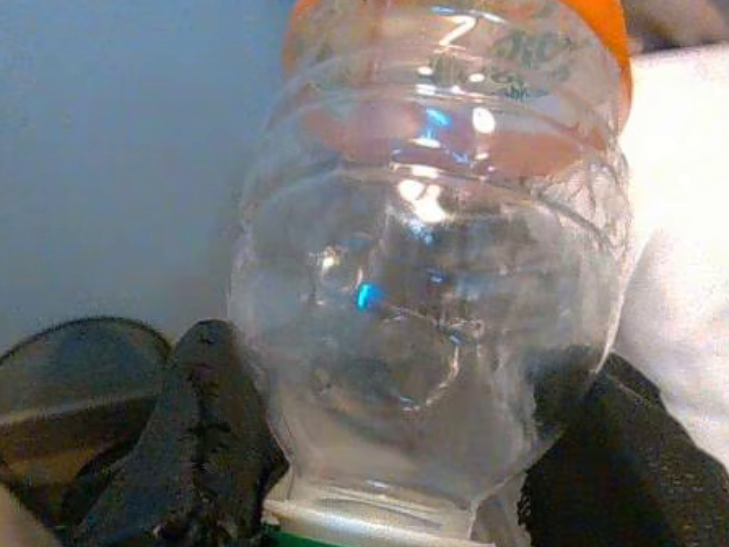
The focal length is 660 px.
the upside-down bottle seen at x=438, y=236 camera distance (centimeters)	7.1
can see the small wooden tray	no
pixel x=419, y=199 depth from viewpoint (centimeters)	7.1
